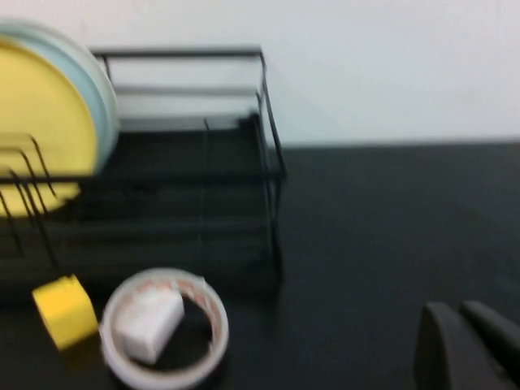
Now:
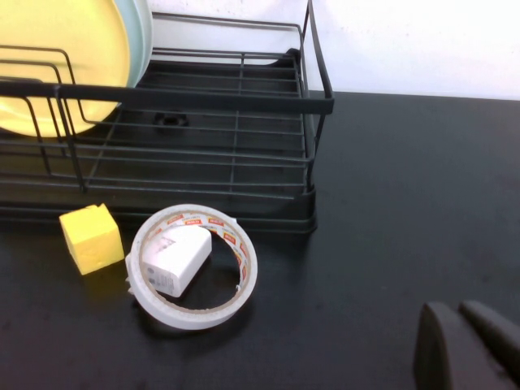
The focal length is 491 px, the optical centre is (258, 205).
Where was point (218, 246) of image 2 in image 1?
[190, 307]
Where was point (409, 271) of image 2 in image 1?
[375, 314]
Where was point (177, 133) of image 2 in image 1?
[146, 204]
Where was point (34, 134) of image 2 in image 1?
[5, 216]
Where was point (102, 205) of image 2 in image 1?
[74, 279]
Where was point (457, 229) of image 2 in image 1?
[417, 268]
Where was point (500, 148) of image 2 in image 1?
[452, 187]
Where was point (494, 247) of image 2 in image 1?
[453, 282]
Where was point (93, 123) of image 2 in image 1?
[64, 200]
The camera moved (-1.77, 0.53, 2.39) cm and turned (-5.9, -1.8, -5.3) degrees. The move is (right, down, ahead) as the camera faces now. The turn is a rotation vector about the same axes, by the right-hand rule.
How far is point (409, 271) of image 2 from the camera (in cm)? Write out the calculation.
Match in image 1: (375, 314)
Lens distortion: small
With the camera's turn undone = (375, 314) rotated by (5.9, 1.8, 5.3) degrees = (381, 274)
Parallax in x = 381 − 409 = -28 px
Pixels from centre = 381 − 258 = 123 px
Depth = (focal length × move right − pixels from centre × move ahead) ÷ parallax = (491 × (-1.77) − 123 × 2.39) ÷ (-28) = (-869.07 − 293.97) ÷ (-28) = -1163.04 ÷ (-28) = 41.5 cm
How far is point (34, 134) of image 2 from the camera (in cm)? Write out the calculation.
Match in image 1: (5, 216)
Lens distortion: small
With the camera's turn undone = (5, 216) rotated by (5.9, 1.8, 5.3) degrees = (25, 143)
Parallax in x = 25 − 34 = -9 px, too small to triangulate
Depth by eye ≈ 49.3 cm
